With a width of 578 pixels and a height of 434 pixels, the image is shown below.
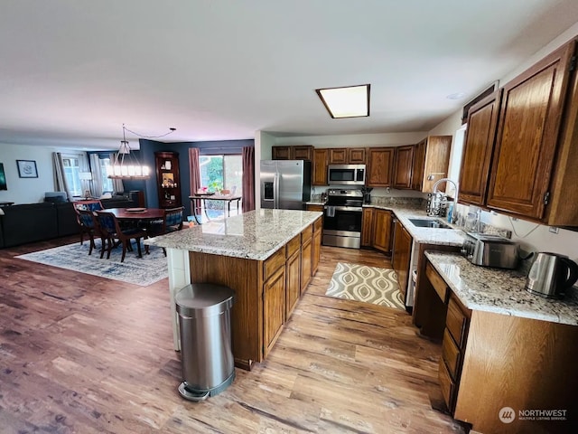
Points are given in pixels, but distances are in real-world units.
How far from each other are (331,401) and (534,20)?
2696 millimetres

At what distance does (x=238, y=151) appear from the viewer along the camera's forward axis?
6855mm

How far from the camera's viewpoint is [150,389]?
1.73 meters

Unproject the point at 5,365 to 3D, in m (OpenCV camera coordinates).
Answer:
(-2.24, 1.17, 1.91)

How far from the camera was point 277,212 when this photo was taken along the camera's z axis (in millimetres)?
3570

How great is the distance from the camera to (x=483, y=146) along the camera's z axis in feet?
5.84

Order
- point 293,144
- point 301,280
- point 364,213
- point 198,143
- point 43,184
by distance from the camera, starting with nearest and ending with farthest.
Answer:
point 301,280
point 364,213
point 293,144
point 198,143
point 43,184

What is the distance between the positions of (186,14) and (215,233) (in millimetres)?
1558

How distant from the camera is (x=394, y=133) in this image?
5.13 metres

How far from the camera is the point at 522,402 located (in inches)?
51.3

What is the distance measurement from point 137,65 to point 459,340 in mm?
3107

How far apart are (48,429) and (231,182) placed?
20.1ft

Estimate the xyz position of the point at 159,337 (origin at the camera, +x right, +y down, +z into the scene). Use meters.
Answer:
(-1.23, 1.14, 2.29)

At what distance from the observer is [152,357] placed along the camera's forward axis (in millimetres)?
2039

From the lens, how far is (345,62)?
1.99 meters

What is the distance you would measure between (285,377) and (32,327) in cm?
256

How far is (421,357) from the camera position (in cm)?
207

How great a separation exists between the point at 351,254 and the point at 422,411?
10.5 feet

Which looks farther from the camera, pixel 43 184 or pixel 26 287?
pixel 43 184

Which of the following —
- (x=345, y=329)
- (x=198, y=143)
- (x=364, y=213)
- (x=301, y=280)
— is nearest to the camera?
(x=345, y=329)

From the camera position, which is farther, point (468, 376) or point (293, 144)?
point (293, 144)

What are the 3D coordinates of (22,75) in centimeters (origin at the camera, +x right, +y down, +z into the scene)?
(-253, -134, 229)

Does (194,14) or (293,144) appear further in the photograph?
(293,144)
